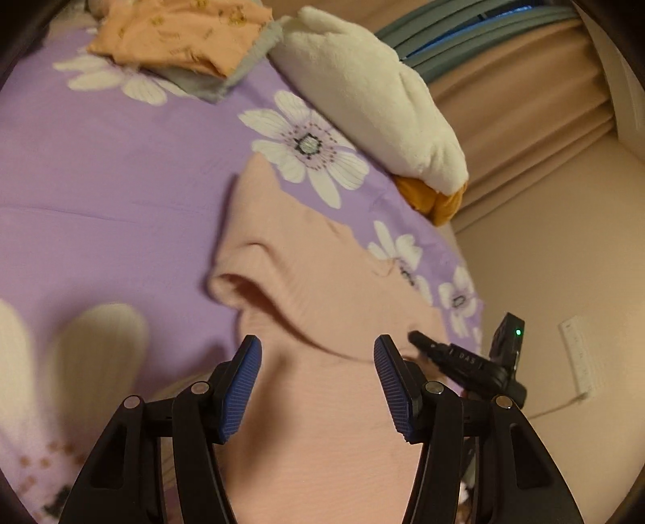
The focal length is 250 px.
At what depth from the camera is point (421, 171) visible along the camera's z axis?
45.5 centimetres

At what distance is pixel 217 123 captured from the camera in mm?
256

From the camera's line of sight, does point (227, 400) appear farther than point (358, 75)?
No

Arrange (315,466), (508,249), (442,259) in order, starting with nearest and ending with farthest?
(315,466), (442,259), (508,249)

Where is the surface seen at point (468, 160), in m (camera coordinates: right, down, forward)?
(0.837, -0.662, 1.123)

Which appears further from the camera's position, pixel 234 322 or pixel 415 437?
pixel 234 322

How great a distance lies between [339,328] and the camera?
0.764 ft

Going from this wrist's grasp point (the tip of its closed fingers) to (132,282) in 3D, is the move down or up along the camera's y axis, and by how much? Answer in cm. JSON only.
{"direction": "up", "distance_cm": 3.1}

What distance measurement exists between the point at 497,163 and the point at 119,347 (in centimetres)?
168.0

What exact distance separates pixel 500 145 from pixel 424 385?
61.57 inches

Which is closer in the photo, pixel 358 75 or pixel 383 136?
pixel 358 75

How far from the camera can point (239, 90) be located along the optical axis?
315mm

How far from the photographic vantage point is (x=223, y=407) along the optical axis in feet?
0.229

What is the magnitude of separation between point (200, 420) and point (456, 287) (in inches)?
28.13

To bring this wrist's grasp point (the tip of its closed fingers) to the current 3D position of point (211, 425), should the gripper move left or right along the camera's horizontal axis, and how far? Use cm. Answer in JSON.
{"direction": "left", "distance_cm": 3.4}

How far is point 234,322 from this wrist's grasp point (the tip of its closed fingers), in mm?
70

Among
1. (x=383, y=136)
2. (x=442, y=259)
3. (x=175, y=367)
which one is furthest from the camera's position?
(x=442, y=259)

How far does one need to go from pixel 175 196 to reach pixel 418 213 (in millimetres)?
507

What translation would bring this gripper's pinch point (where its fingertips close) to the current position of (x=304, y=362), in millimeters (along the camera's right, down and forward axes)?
(-13, 32, 56)

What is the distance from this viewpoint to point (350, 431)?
0.181 m

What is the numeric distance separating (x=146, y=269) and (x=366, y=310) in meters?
0.229

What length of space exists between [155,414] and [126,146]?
0.214 metres

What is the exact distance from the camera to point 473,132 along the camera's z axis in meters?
0.981

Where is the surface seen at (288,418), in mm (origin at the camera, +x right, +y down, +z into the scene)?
(-23, 96, 149)

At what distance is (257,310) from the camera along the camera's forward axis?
0.174 metres

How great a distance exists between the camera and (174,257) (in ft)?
0.494

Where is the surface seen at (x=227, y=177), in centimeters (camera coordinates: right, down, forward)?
(-9.7, -10.2, 22.7)
